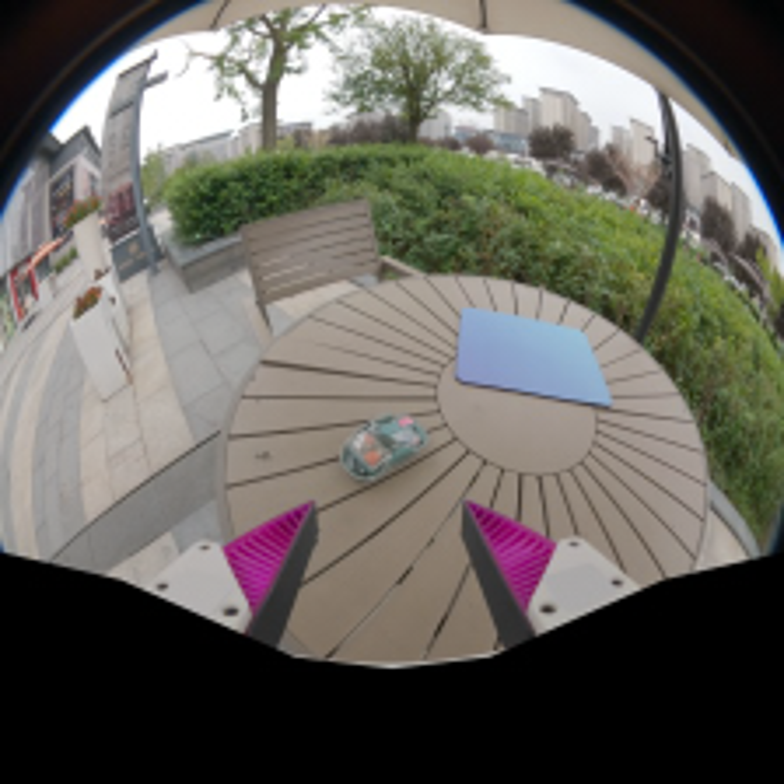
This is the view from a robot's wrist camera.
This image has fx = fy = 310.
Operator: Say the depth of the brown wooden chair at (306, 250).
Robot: 0.936 m from the camera.
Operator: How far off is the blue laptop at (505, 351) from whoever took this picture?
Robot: 0.470 m, roughly.
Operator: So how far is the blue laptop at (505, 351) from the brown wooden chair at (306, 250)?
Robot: Best guess: 0.785 m.
